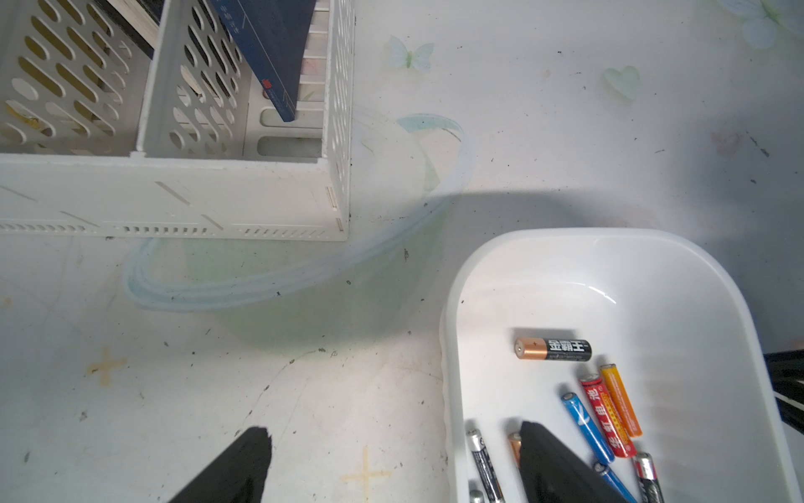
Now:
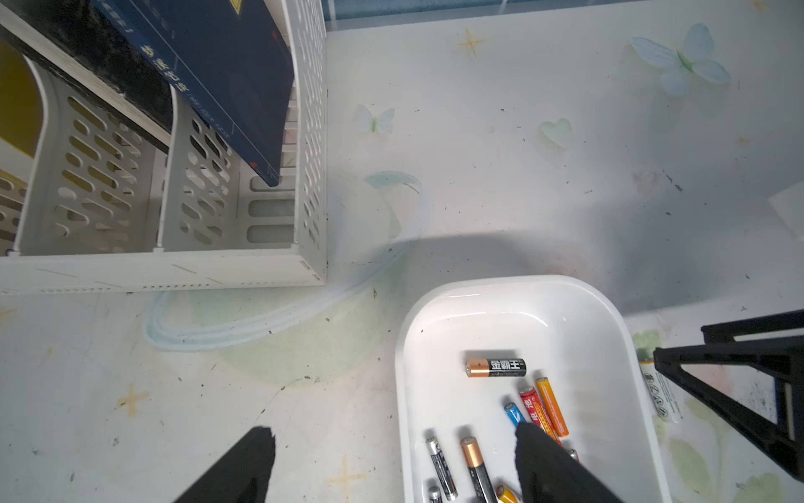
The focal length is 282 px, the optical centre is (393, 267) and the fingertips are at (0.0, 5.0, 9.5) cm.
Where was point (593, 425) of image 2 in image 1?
[672, 423]
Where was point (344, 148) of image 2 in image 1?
[373, 84]
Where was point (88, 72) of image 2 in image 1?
out of view
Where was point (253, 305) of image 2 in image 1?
[260, 260]
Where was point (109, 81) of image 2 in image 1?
out of view
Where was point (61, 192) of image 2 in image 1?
[16, 85]
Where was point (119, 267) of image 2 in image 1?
[85, 181]
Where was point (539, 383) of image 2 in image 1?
[604, 370]
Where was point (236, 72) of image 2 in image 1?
out of view
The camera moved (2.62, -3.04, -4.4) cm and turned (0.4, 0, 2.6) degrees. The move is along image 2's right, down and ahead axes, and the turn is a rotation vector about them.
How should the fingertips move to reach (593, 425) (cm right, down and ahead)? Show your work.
In image 1: (672, 423)
Lens distortion: small
Corrected for the turn = (672, 423) rotated by (-0.4, 0, -2.6) degrees = (680, 413)
Parallax in x = 680 - 593 = 87 px
Pixels from centre = 680 - 393 = 287 px
Depth = (focal length * move right - pixels from centre * move ahead) / parallax = (282 * 2.62 - 287 * (-4.4)) / 87 = (738.84 - (-1262.8)) / 87 = 2001.64 / 87 = 23.0 cm
Right of the camera ≈ 16.3 cm
Down from the camera ≈ 12.0 cm
Offset = (right, down, depth) - fingertips = (16.3, 12.0, 23.0) - (0.0, 5.0, 9.5) = (16.3, 7.0, 13.5) cm
Is that point where the fingertips would close? no
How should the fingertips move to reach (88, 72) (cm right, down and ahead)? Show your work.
In image 1: out of view, so can't triangulate
Depth ≈ 17.0 cm
Right of the camera ≈ -18.3 cm
Down from the camera ≈ -11.1 cm
Offset = (right, down, depth) - fingertips = (-18.3, -11.1, 17.0) - (0.0, 5.0, 9.5) = (-18.3, -16.1, 7.5) cm
Is that point where the fingertips would close? no
